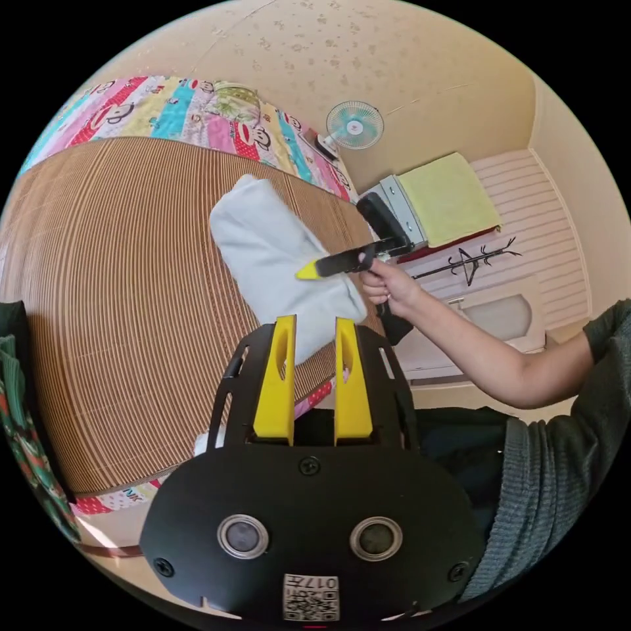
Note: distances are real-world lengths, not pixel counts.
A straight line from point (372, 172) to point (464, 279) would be 5.5 ft long.
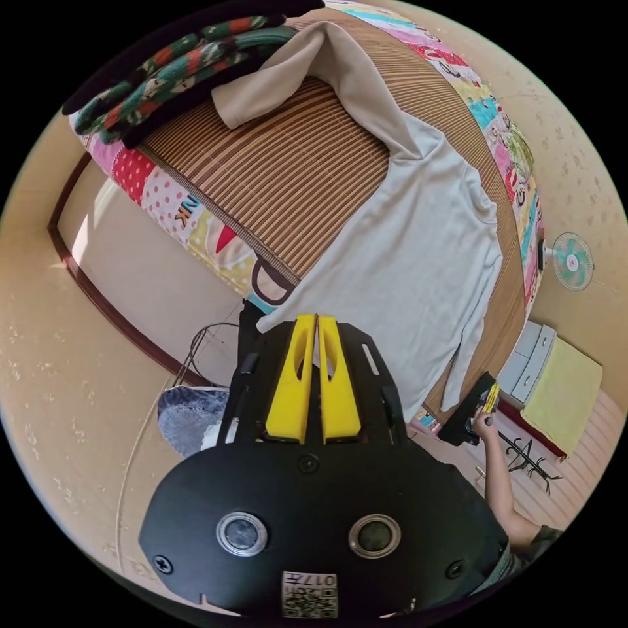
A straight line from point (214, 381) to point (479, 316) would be 4.6 ft long.
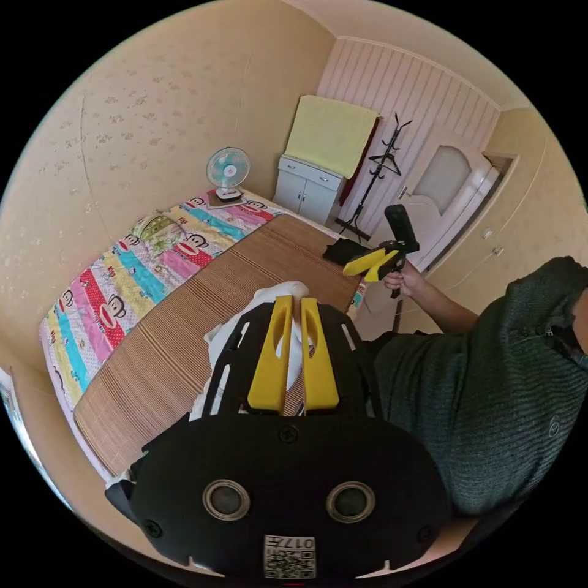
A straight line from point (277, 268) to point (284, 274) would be 0.2 ft long.
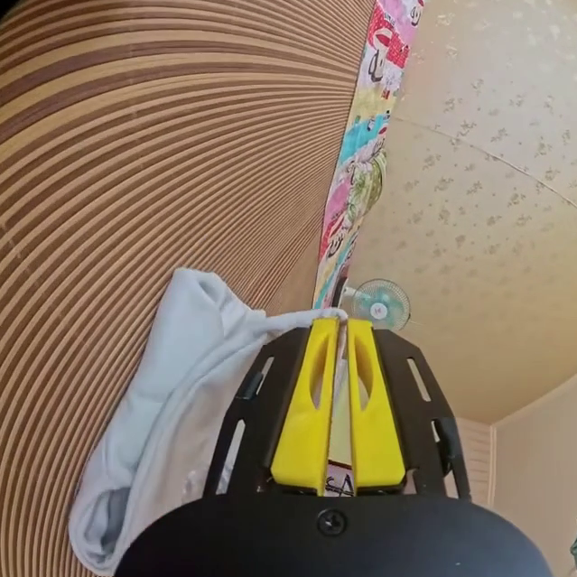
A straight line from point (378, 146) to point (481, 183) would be 1.9 ft long.
